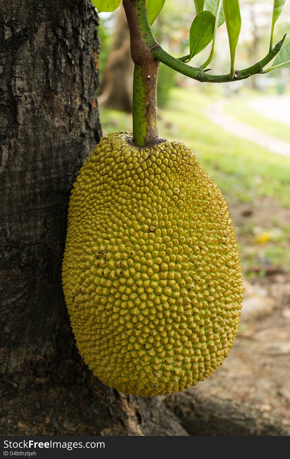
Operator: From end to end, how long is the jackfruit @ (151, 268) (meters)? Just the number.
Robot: 0.367
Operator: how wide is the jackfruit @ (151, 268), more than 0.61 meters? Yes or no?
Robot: no
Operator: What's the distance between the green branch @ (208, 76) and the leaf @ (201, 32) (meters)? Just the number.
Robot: 0.078
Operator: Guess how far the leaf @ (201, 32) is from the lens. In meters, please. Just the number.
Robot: 0.887
